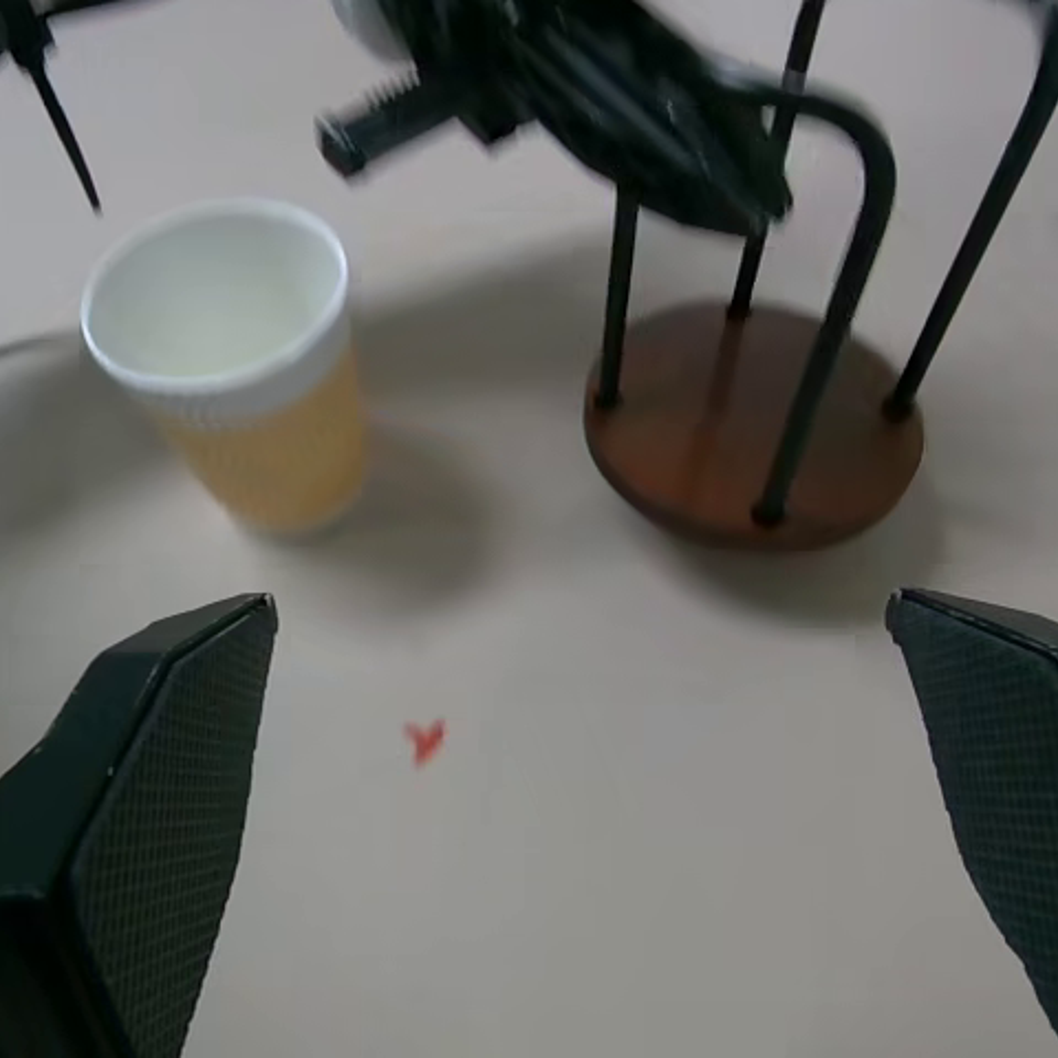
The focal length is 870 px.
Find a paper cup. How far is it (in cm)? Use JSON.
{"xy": [217, 309], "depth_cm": 26.6}
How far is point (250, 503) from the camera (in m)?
0.274
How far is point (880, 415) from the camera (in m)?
0.278
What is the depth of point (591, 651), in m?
0.263
